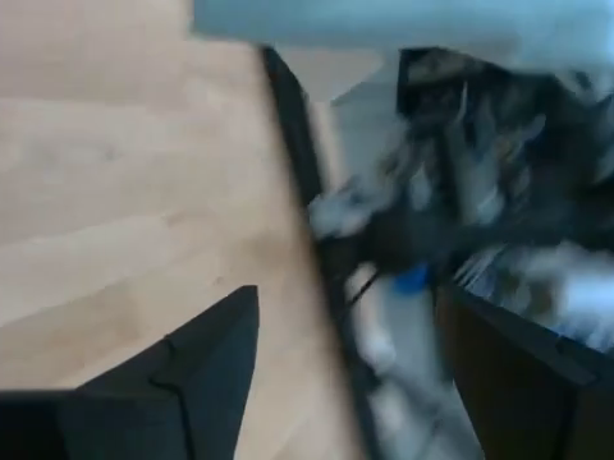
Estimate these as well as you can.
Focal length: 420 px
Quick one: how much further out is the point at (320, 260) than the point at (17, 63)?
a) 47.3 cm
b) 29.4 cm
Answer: b)
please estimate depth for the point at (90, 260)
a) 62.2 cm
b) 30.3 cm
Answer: b)
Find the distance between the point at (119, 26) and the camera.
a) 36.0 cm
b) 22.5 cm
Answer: a)
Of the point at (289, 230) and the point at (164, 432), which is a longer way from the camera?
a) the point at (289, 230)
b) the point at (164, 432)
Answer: a)
